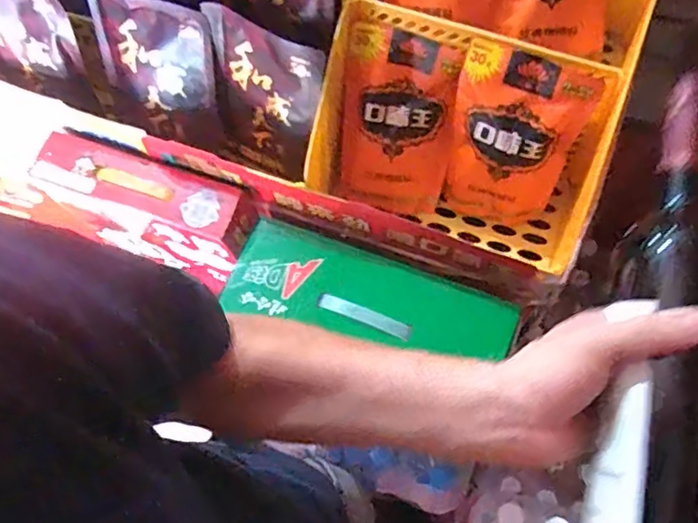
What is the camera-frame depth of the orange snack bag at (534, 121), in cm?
66.8
